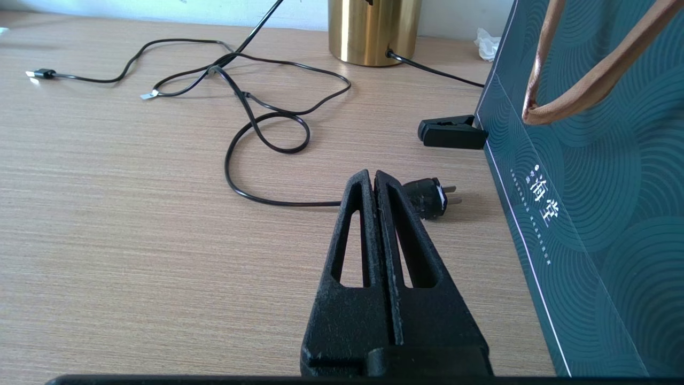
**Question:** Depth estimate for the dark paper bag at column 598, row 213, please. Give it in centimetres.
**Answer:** About 18.9 centimetres.

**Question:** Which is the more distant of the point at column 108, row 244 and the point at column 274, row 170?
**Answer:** The point at column 274, row 170.

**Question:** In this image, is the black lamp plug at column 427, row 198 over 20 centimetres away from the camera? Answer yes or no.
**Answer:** Yes.

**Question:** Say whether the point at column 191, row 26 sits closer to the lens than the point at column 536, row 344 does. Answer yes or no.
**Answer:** No.

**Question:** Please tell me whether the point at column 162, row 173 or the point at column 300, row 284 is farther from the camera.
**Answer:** The point at column 162, row 173.

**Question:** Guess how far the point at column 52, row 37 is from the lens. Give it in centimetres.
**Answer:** About 51.1 centimetres.

